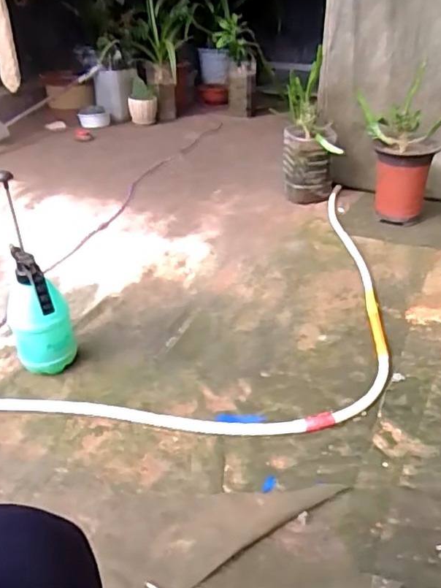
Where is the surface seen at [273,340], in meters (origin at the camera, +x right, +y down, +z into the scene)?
(0.123, 0.107, 1.261)

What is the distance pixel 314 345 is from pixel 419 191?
0.54 m

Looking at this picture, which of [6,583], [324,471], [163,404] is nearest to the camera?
[6,583]

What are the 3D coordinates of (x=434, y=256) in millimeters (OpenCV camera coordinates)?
(541, -94, 1368)

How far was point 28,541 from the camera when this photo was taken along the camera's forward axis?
1.321ft

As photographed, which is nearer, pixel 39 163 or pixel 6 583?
pixel 6 583

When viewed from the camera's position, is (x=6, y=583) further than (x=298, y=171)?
No

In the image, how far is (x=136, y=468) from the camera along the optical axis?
1.00 meters

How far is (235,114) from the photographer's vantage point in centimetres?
275.9

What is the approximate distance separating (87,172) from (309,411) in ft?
4.78

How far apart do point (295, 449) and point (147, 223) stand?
92.4cm

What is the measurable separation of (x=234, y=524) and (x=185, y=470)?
0.15 m

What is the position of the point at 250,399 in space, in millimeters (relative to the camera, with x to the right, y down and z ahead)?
(61, 216, 1120)

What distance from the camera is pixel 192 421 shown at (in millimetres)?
1058

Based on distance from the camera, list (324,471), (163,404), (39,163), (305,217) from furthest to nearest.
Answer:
(39,163) → (305,217) → (163,404) → (324,471)

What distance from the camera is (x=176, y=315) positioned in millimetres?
1400

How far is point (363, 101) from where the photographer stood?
1593mm

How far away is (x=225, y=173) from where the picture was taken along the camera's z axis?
199.1cm

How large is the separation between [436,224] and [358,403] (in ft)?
2.23

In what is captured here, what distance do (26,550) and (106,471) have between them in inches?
24.13

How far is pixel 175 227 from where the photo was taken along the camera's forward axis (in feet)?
5.37

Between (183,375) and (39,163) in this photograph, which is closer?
(183,375)

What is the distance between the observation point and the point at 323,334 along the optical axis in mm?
1233
